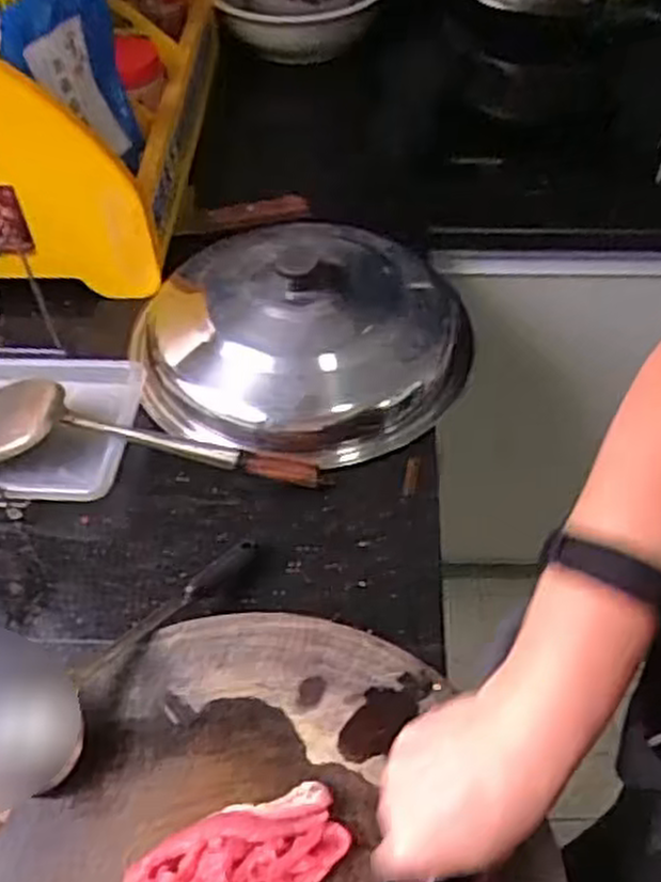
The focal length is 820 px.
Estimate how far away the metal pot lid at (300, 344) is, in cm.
76.8
